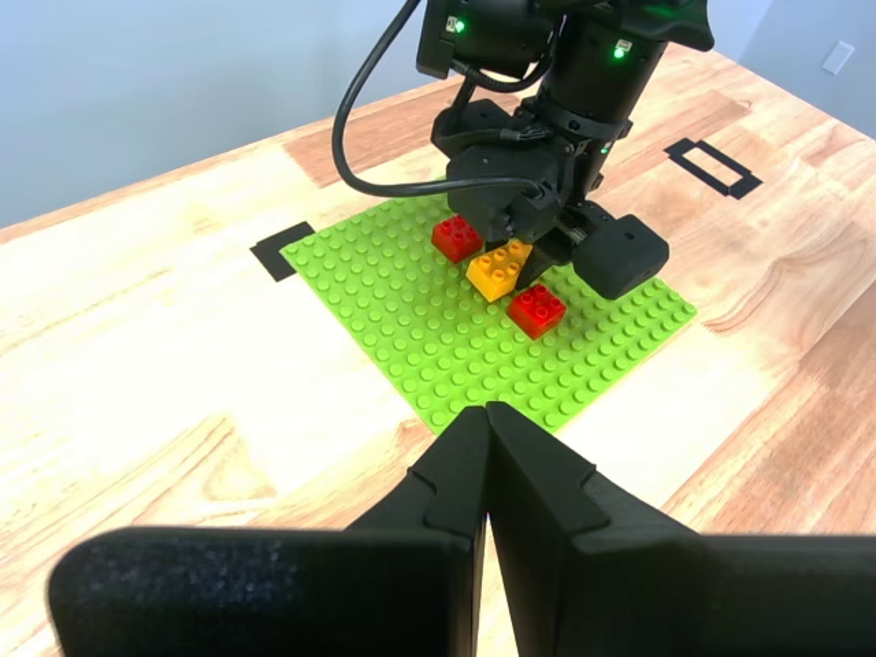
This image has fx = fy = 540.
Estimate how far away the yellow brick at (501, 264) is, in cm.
43.7
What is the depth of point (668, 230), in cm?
52.5
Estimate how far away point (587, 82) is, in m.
0.299
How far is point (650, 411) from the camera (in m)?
0.399
